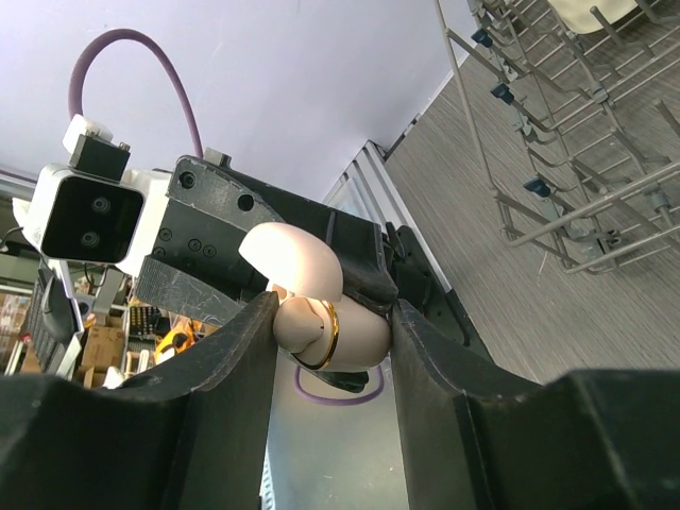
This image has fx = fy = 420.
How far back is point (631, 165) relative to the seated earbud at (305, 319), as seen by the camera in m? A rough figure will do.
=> 0.23 meters
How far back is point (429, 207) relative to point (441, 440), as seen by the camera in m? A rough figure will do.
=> 0.48 meters
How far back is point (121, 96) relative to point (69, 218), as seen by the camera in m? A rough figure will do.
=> 0.39 meters
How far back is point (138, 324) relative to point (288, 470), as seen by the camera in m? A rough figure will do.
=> 3.25 meters
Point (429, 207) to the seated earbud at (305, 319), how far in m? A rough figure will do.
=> 0.46 meters
